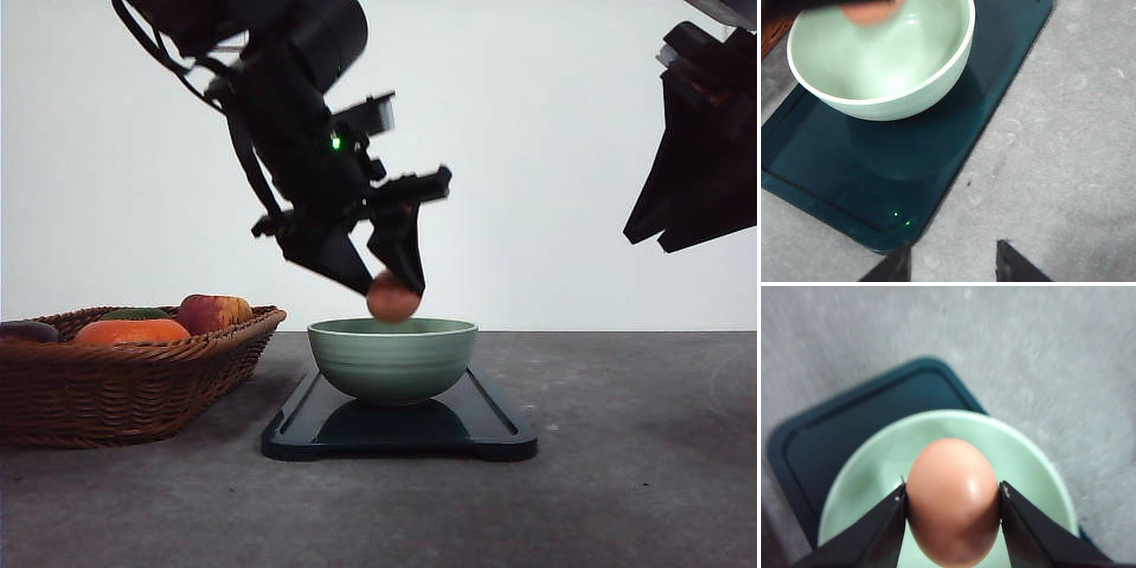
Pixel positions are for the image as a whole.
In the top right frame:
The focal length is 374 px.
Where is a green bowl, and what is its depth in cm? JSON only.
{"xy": [891, 65], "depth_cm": 31.1}
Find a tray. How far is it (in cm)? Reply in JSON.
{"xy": [929, 164], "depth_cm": 27.2}
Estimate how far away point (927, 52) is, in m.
0.309
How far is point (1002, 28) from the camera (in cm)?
31.9
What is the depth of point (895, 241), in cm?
24.7
